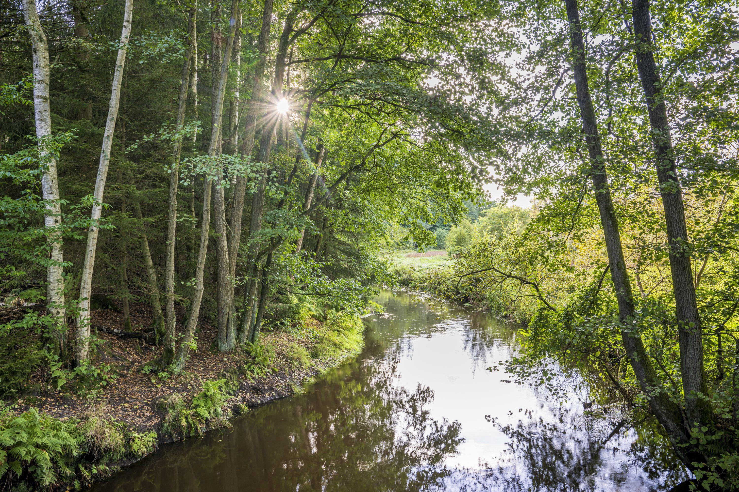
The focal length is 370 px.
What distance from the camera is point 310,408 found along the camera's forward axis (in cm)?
891

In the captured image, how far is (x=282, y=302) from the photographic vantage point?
12.2m

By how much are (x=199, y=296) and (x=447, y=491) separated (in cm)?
614

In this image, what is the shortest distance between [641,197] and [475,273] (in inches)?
130

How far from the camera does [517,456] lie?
7.16 meters

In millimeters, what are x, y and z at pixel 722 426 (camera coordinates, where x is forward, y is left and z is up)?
(5449, -5175, -2646)

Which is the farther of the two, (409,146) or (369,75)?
(409,146)

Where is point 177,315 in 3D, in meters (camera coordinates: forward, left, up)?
(10.37, 5.36, -1.95)

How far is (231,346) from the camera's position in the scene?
376 inches

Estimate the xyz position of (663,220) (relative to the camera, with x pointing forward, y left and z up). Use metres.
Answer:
(6.50, -5.12, 0.44)

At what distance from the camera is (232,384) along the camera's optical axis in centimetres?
860

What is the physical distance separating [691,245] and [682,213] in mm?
619

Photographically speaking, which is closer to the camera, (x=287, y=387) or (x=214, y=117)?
(x=214, y=117)

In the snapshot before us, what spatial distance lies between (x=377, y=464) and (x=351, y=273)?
8.18 m

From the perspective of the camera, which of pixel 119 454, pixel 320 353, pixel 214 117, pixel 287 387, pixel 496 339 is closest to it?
pixel 119 454

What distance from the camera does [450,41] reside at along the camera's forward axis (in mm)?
7207

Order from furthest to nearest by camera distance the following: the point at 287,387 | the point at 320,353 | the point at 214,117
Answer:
1. the point at 320,353
2. the point at 287,387
3. the point at 214,117

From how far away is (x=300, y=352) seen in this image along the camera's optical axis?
11.2 m

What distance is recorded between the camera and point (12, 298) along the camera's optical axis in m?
6.75

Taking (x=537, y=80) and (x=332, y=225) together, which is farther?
(x=332, y=225)

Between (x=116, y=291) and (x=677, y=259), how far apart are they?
35.5 feet

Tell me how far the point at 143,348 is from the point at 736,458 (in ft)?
35.3

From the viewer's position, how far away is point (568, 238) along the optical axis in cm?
722
